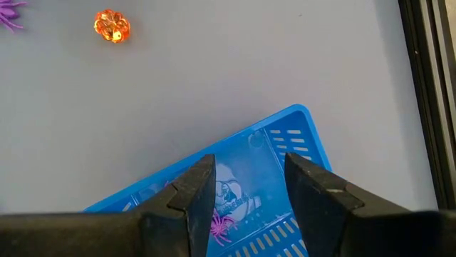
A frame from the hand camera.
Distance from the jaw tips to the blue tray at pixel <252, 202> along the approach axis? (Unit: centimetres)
7.2 cm along the approach axis.
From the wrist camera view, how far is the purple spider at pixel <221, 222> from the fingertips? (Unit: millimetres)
110 mm in a straight line.
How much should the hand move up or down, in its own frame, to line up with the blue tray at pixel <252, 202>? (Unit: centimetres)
It's 7.7 cm down in the gripper's frame.
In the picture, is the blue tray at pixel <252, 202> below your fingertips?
Yes.
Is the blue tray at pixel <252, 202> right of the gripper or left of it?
I'm going with right.
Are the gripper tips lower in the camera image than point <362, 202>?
No.
